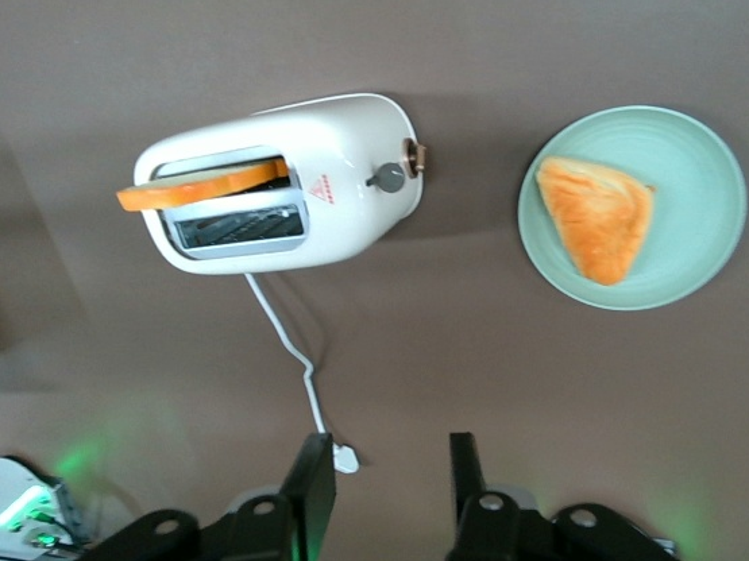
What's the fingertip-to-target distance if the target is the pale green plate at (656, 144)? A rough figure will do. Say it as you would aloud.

Four hundred nineteen millimetres.

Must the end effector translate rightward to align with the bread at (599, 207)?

Yep.

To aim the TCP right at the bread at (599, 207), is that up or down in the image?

Up.

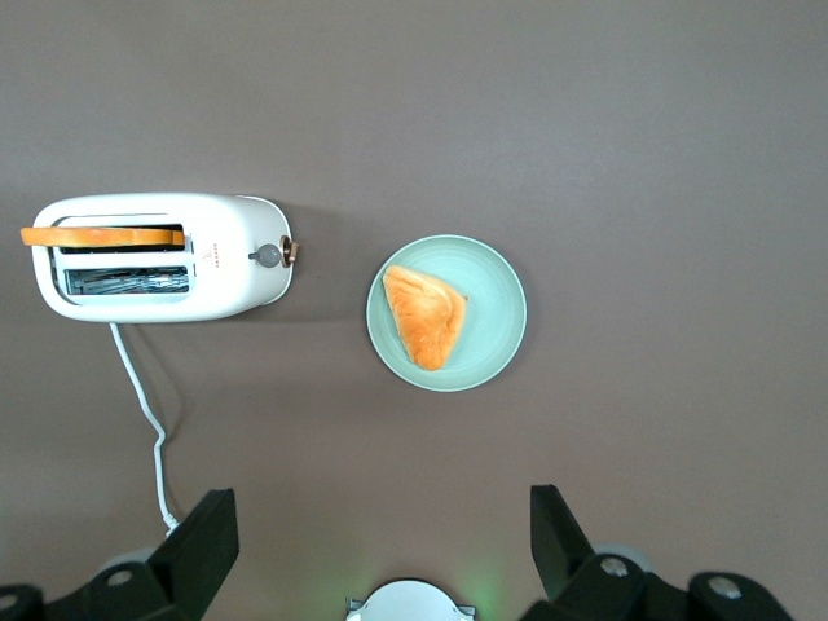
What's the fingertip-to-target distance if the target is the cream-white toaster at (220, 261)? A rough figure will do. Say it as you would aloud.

Three hundred eighty-nine millimetres.

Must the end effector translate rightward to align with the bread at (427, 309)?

Yep.

